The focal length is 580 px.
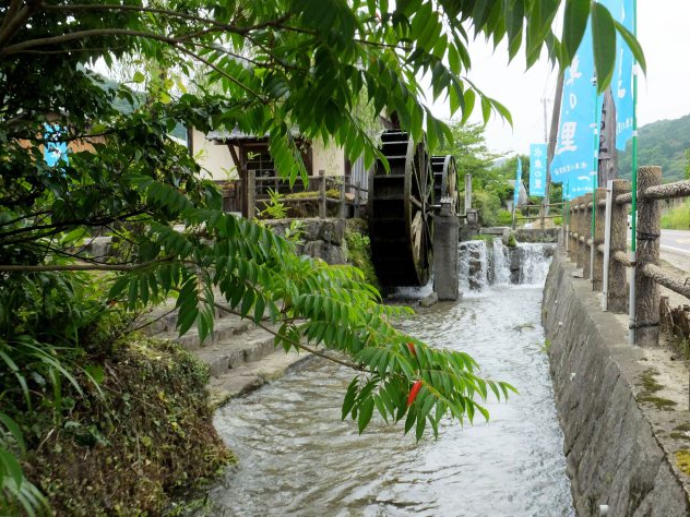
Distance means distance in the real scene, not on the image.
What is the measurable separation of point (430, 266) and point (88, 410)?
1398 centimetres

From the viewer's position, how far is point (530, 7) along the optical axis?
101 cm

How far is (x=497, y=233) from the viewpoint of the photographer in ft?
71.3

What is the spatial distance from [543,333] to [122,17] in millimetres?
8576

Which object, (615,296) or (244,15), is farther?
(615,296)

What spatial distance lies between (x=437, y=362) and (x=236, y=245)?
2.57ft

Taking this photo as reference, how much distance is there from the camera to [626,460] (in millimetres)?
2373

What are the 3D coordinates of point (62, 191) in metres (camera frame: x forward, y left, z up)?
(2.17, 1.05, 0.25)

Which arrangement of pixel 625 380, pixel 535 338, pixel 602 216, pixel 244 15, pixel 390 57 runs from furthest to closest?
1. pixel 535 338
2. pixel 602 216
3. pixel 625 380
4. pixel 244 15
5. pixel 390 57

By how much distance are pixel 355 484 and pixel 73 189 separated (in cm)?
256

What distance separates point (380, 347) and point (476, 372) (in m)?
5.15

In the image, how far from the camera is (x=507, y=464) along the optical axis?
4.15 metres

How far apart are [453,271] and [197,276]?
40.7 feet

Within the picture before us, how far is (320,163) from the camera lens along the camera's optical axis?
1723 cm

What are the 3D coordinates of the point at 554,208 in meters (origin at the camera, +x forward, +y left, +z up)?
(37.31, -13.38, 3.18)

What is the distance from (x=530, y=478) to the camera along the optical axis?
3.85 metres

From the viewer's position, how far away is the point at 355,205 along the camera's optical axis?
1477 cm

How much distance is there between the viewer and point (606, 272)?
4903 millimetres

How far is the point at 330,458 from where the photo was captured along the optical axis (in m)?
4.24

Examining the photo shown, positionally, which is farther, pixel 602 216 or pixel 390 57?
pixel 602 216

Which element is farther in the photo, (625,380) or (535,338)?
(535,338)

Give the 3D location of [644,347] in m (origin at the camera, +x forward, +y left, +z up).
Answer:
(3.60, -1.85, -0.55)

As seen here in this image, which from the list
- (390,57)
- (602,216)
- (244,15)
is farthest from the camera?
(602,216)
